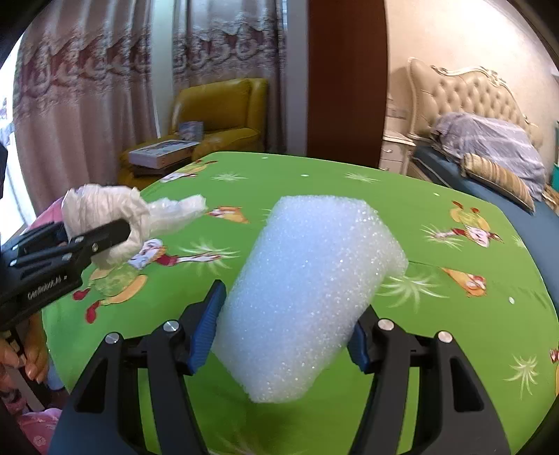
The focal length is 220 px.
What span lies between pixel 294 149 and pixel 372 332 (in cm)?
163.8

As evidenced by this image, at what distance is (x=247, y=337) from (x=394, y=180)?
426mm

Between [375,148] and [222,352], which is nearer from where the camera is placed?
[222,352]

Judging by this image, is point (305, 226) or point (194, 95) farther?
point (194, 95)

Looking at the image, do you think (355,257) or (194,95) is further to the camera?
(194,95)

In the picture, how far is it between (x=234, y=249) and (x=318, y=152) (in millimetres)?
602

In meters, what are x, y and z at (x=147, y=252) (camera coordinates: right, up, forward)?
(-0.166, -0.027, 0.234)

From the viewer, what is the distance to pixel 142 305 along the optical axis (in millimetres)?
171

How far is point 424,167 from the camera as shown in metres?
1.306

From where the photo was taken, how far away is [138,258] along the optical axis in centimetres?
22.5

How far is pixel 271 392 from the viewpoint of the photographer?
0.226ft

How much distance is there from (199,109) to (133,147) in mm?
574

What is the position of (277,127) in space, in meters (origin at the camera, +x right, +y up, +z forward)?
(-0.017, 0.839, 1.623)

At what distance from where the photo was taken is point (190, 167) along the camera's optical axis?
1.614ft

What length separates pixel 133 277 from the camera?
20.0cm

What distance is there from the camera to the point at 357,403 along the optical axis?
10.3 centimetres

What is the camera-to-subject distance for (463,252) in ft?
0.684
